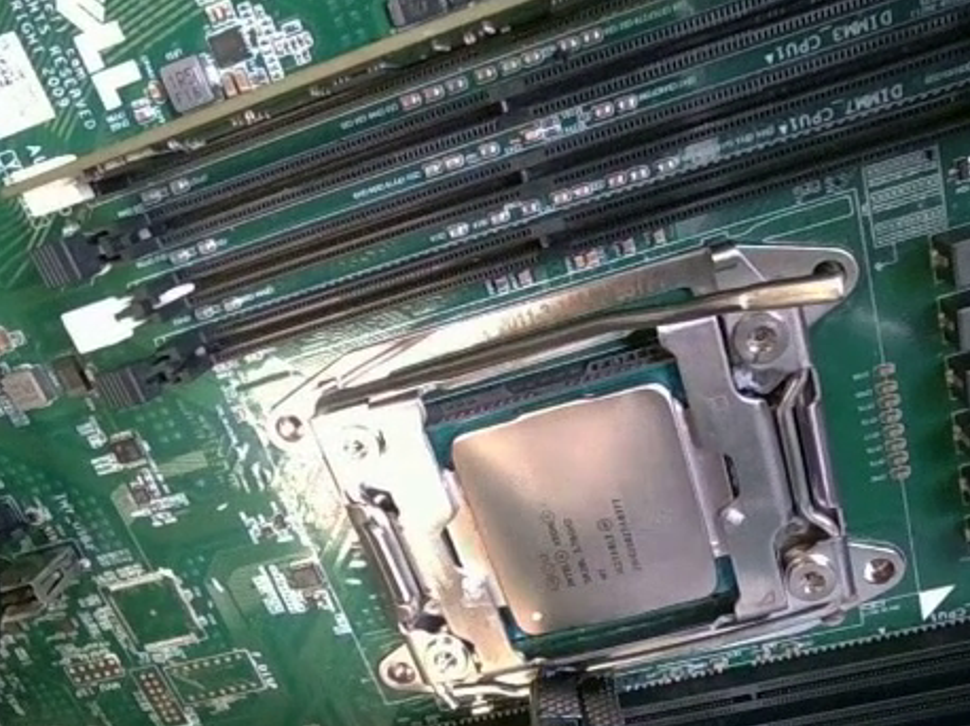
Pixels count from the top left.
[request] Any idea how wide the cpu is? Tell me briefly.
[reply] Probably around 38 millimetres.
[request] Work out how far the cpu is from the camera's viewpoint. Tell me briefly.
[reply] It's about 146 millimetres away.
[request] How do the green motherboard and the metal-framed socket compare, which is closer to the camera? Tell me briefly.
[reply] The metal-framed socket sits closer.
